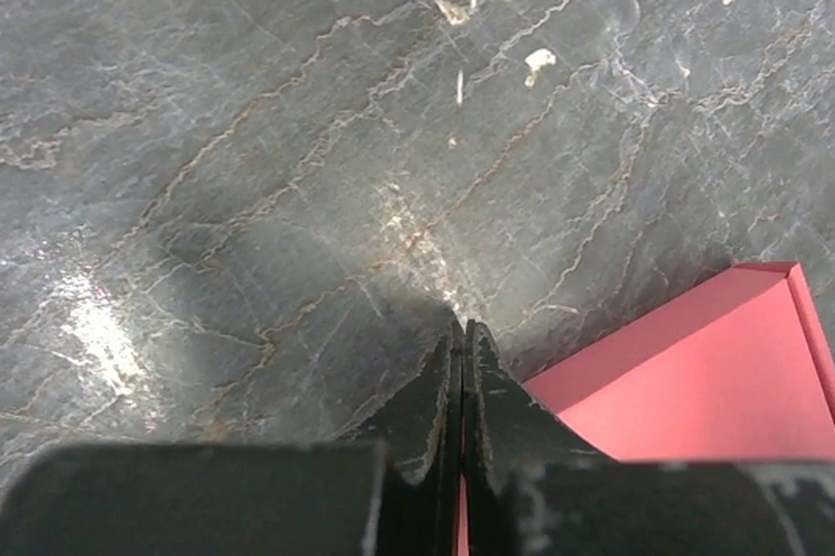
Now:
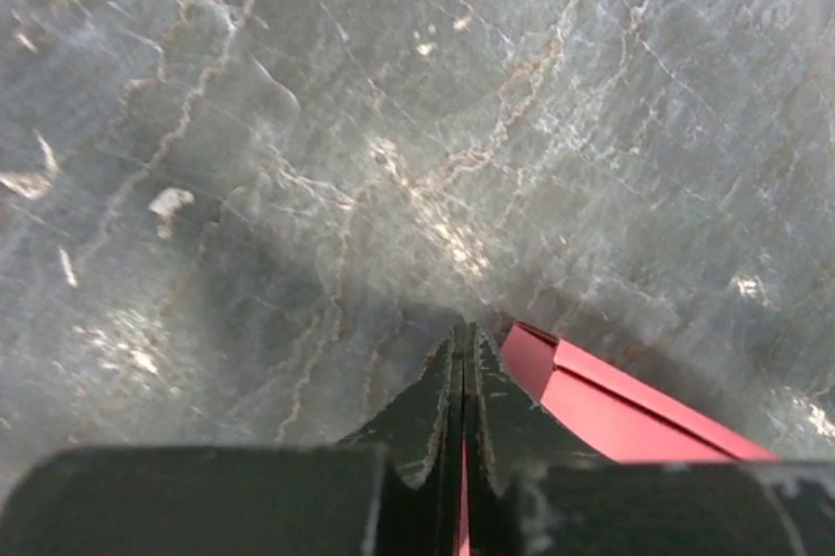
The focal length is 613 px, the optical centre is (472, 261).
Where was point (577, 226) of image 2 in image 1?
[792, 174]
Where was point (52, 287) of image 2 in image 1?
[446, 100]
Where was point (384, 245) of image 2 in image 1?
[667, 144]
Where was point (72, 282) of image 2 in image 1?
[459, 101]
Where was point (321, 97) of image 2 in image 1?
[655, 13]
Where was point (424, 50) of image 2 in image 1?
[726, 1]
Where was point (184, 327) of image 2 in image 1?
[521, 164]
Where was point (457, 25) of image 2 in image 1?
out of view
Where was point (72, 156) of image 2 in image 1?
[488, 2]
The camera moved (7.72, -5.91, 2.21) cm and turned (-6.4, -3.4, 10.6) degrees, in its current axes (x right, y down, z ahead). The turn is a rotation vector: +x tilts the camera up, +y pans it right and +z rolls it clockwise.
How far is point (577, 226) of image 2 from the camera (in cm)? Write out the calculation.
Match in image 1: (792, 174)
Lens distortion: small
Corrected for the turn = (792, 174) rotated by (6.4, 3.4, -10.6) degrees = (820, 34)
Disparity in x = 820 - 577 = 243 px
Pixels from centre = 820 - 472 = 348 px
Depth = (focal length * move right - pixels from centre * move ahead) / disparity = (613 * 7.72 - 348 * 2.21) / 243 = (4732.36 - 769.08) / 243 = 3963.28 / 243 = 16.3 cm
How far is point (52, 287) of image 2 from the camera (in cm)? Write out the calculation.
Match in image 1: (446, 100)
Lens distortion: small
Corrected for the turn = (446, 100) rotated by (6.4, 3.4, -10.6) degrees = (445, 30)
Disparity in x = 445 - 52 = 393 px
Pixels from centre = 445 - 472 = -27 px
Depth = (focal length * move right - pixels from centre * move ahead) / disparity = (613 * 7.72 - (-27) * 2.21) / 393 = (4732.36 - (-59.67)) / 393 = 4792.03 / 393 = 12.2 cm
